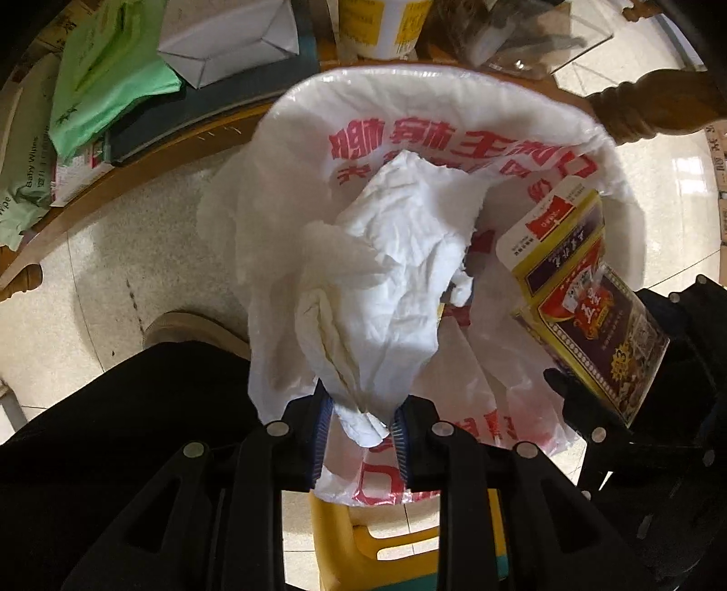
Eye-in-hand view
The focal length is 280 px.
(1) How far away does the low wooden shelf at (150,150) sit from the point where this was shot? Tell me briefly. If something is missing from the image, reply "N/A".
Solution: Close to 0.119 m.
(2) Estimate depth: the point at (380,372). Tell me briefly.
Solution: 0.090 m or so.
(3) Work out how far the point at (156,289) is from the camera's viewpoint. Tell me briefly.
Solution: Depth: 0.312 m.
